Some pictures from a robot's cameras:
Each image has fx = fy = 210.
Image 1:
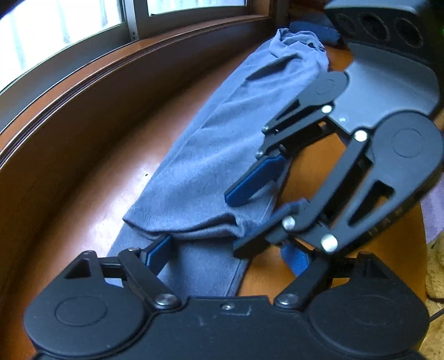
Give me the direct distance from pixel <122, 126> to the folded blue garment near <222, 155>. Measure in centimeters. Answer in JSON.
{"value_cm": 17.4}

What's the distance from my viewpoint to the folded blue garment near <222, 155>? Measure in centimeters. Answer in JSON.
{"value_cm": 22.0}

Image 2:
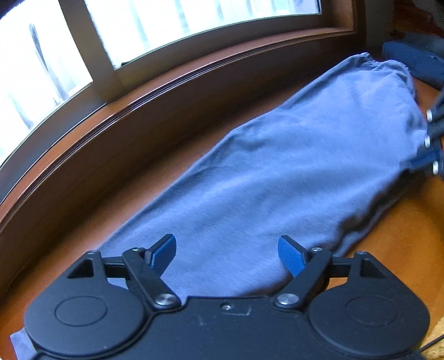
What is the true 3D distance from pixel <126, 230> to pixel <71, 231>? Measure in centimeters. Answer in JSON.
{"value_cm": 13.7}

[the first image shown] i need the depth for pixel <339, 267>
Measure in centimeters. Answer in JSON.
{"value_cm": 8.1}

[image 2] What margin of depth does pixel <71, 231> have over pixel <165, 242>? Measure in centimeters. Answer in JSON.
{"value_cm": 13.2}

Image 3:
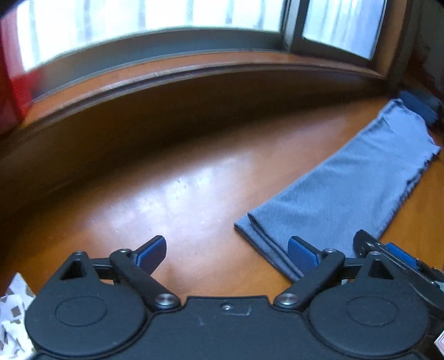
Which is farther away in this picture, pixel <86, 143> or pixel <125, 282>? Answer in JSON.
{"value": "pixel <86, 143>"}

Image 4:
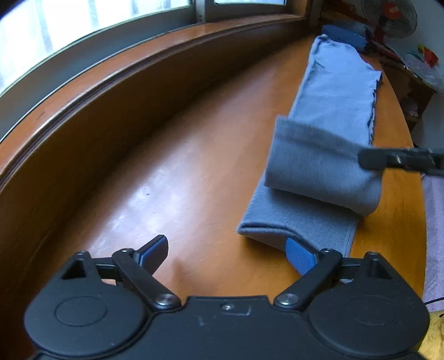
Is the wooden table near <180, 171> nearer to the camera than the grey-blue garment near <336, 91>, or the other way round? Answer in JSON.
{"value": "wooden table"}

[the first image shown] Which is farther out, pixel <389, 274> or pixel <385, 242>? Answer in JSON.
{"value": "pixel <385, 242>"}

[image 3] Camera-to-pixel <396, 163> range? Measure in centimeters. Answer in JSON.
{"value_cm": 30.7}

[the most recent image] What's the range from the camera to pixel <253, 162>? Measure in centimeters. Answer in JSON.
{"value_cm": 24.2}

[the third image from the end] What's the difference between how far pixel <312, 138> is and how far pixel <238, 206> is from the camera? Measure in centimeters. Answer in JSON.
{"value_cm": 3.2}

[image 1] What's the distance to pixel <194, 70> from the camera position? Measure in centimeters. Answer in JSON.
{"value_cm": 40.4}

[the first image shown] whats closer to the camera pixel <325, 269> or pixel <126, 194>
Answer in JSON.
{"value": "pixel <325, 269>"}

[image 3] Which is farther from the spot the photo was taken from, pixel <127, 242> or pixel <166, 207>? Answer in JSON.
{"value": "pixel <166, 207>"}

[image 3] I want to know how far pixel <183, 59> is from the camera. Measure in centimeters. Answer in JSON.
{"value_cm": 27.4}

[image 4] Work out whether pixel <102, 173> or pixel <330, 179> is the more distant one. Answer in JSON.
{"value": "pixel <102, 173>"}

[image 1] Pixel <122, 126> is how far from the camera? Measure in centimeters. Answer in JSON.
{"value_cm": 28.2}

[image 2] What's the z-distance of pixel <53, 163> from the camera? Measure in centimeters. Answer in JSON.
{"value_cm": 22.2}

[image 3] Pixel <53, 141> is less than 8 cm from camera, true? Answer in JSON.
{"value": false}

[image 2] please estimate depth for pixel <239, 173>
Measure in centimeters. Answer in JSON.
{"value_cm": 23.5}

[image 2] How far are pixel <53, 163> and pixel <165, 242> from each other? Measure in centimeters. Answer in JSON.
{"value_cm": 23.5}

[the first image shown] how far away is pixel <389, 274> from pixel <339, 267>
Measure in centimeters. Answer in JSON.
{"value_cm": 2.6}

